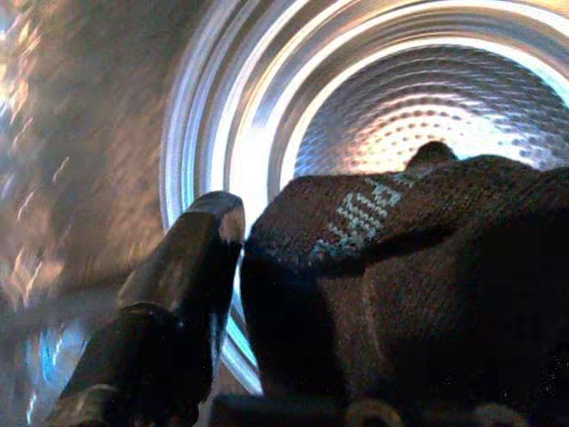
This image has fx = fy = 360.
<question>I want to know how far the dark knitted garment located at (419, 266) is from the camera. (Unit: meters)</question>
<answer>0.067</answer>
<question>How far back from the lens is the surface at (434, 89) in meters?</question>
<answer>0.407</answer>
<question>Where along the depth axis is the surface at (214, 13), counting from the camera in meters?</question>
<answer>0.408</answer>
